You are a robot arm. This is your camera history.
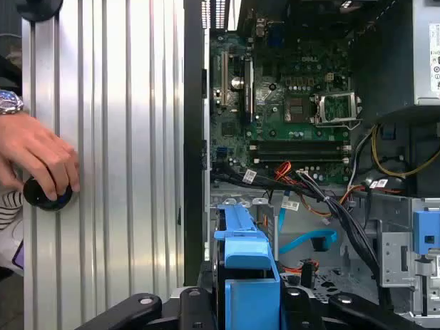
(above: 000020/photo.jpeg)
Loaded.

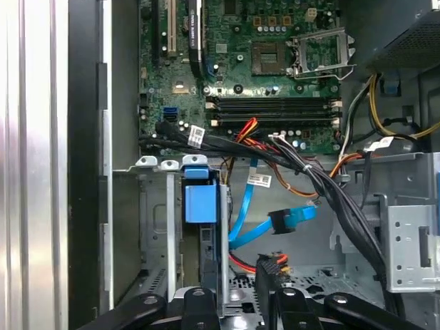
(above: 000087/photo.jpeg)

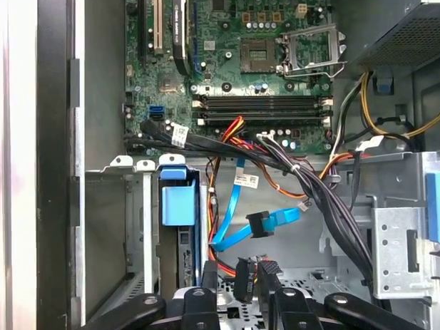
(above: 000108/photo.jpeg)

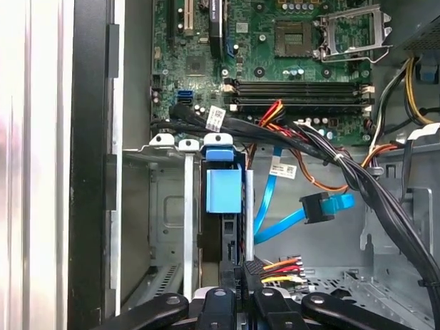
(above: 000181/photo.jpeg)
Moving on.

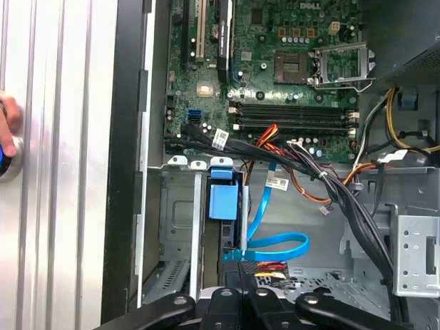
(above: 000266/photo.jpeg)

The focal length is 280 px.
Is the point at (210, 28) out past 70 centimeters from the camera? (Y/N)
N.
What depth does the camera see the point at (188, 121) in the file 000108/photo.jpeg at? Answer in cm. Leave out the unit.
33
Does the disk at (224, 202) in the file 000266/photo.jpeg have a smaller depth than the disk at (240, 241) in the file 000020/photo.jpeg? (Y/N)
N.
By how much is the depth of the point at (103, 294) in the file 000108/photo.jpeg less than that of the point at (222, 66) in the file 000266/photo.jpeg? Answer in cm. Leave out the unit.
5
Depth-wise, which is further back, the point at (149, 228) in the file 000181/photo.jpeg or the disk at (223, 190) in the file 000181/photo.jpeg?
point at (149, 228) in the file 000181/photo.jpeg
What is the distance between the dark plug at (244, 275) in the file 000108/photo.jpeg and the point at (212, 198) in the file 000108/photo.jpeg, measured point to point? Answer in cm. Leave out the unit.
12
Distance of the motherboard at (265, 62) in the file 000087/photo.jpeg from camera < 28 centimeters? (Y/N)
N.
